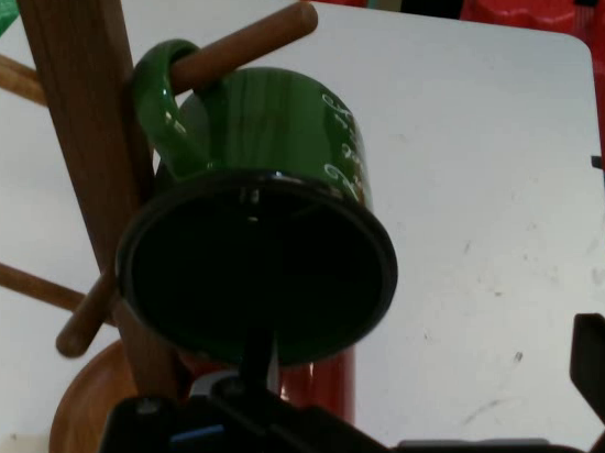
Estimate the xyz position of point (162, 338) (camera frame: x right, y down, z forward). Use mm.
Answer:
(-49, 39, 231)

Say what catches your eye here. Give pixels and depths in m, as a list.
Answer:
- peg [240, 47]: 0.186 m

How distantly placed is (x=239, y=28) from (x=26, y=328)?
0.388 m

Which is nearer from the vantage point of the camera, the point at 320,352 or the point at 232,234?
the point at 320,352

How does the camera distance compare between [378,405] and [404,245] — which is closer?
[378,405]

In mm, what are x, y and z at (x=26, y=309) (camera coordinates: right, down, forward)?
(-197, 59, 479)

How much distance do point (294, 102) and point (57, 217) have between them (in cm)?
37.0

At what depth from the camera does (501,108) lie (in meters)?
0.621

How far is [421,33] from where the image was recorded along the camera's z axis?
2.285 ft

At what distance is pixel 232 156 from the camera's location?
19.4cm

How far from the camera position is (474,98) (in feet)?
2.066

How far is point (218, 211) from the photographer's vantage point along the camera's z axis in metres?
0.273

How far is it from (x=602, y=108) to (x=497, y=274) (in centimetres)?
45.4

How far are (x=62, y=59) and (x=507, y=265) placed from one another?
0.399m

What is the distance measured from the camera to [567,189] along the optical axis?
0.556 metres

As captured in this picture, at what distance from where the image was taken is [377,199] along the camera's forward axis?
0.548 m

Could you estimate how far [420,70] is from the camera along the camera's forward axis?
656mm

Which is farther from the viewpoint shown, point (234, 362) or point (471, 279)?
point (471, 279)
